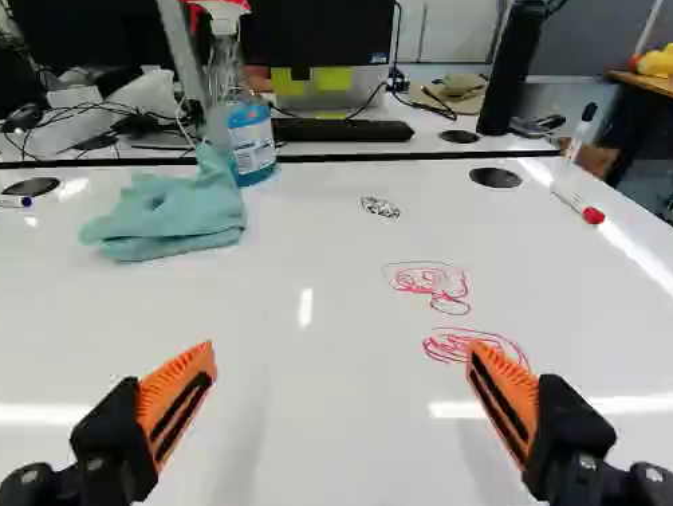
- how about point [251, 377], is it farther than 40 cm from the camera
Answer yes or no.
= No
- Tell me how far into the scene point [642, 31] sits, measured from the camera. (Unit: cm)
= 173.6
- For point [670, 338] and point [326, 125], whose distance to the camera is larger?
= point [326, 125]
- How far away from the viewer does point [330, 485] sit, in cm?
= 19.5
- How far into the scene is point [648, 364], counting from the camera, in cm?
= 26.8
